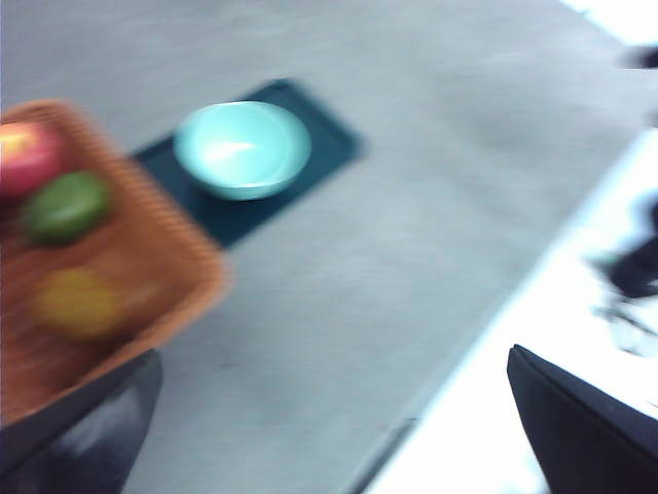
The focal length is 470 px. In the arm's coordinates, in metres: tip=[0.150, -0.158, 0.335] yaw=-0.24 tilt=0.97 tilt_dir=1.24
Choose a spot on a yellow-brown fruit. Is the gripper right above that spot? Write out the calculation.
Yellow-brown fruit: at (77, 301)
Where the gripper would land: below the image
Error right in the image: about -0.185 m
Error up in the image: about 0.137 m
Image right, in the arm's axes = (cos(yaw), sin(yaw)) = (cos(-0.24), sin(-0.24)) = (0.971, -0.238)
Image up, in the arm's axes = (-sin(yaw), cos(yaw)) = (0.238, 0.971)
Move = error right * image right + error up * image up = -0.185 * (0.971, -0.238) + 0.137 * (0.238, 0.971) = (-0.147, 0.177) m
New position = tip + move = (0.150, -0.158) + (-0.147, 0.177) = (0.003, 0.019) m
Length of the move = sqrt((-0.147)^2 + 0.177^2) = 0.230 m
Lined up (within 0.02 m)? 0.230 >= 0.02, so no
